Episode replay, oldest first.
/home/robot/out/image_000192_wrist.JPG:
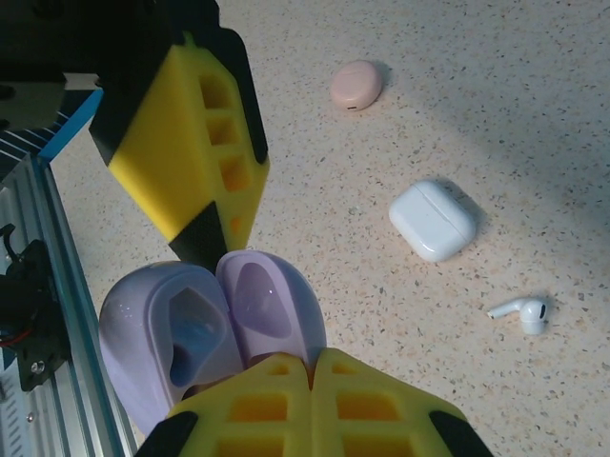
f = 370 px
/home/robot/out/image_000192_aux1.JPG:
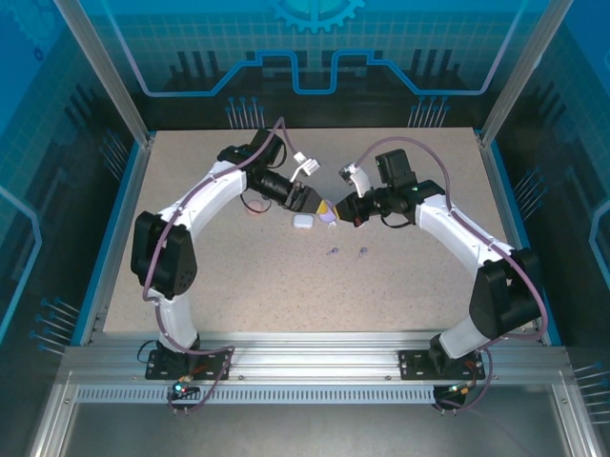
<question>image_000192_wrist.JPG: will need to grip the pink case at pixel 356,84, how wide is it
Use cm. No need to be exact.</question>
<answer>5 centimetres</answer>
